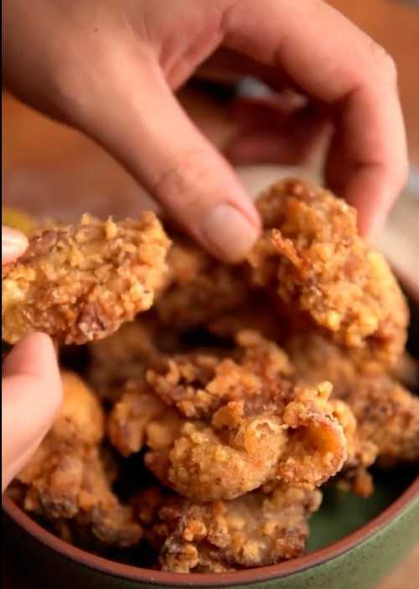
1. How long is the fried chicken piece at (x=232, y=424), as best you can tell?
about 6.8 centimeters
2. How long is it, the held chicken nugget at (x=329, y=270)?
about 6.6 centimeters
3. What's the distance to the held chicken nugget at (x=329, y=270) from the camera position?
about 42.6 centimeters
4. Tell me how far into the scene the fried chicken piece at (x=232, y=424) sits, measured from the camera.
about 40.4 centimeters
